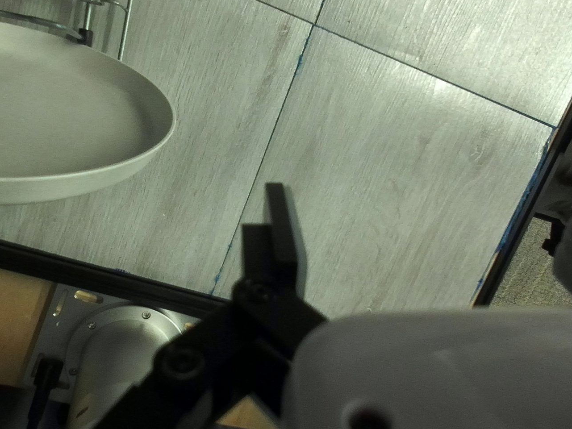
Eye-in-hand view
> Estimate how far from the lens the spot at pixel (460, 405) is. Report lengths in centimeters. Say it as you would aloud.
Seven centimetres.
> Determine whether the spot at pixel (147, 65) is positioned at a distance of less than 60 centimetres from the camera.
Yes.
> What's the distance from my viewpoint to the spot at pixel (304, 82) (centimeters)? Say it as you would aloud.
Forty-eight centimetres.
